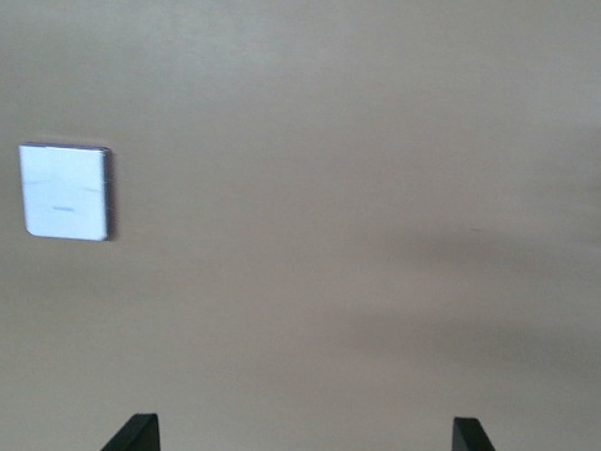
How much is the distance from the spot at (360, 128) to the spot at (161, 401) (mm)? Around 348 millimetres.
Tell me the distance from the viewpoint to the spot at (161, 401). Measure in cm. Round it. I'd estimate 53 centimetres.
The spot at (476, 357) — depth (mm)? Maybe 476 millimetres.
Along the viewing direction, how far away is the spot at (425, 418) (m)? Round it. Around 0.50 metres.
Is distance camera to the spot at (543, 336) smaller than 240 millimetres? no
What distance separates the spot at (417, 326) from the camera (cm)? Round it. Around 48 centimetres.
